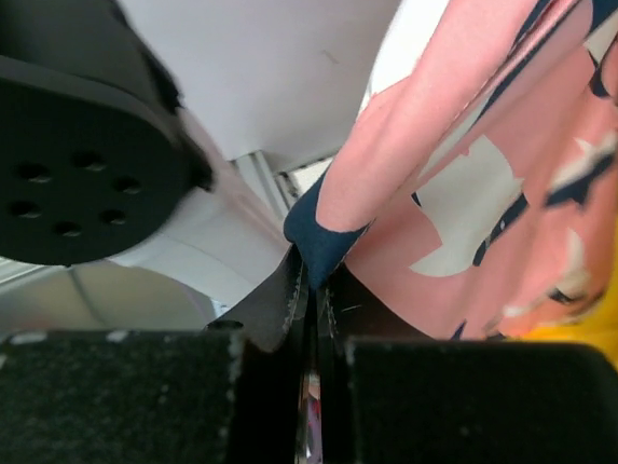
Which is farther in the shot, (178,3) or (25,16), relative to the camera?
(178,3)

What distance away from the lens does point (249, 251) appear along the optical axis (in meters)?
0.205

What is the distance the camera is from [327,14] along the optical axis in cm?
48.0

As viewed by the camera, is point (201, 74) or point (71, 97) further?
point (201, 74)

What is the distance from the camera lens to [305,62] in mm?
518

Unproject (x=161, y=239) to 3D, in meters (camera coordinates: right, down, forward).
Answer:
(-0.058, 0.001, 0.164)

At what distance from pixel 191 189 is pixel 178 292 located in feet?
1.328

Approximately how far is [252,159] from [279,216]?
0.109 metres

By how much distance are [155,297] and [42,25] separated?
1.447ft

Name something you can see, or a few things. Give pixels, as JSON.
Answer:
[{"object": "pink shorts", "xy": [482, 167]}]

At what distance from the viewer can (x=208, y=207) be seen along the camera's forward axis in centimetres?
16.4

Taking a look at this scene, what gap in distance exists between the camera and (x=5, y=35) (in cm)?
11.6

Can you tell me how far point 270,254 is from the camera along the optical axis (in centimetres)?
21.8

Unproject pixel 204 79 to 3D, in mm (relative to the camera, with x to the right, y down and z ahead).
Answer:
(-122, -181, 483)

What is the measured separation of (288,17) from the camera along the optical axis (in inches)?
18.32

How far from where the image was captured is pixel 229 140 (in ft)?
1.860

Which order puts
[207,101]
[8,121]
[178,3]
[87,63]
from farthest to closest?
[207,101] > [178,3] > [87,63] > [8,121]

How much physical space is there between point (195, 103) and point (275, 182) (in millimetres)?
152
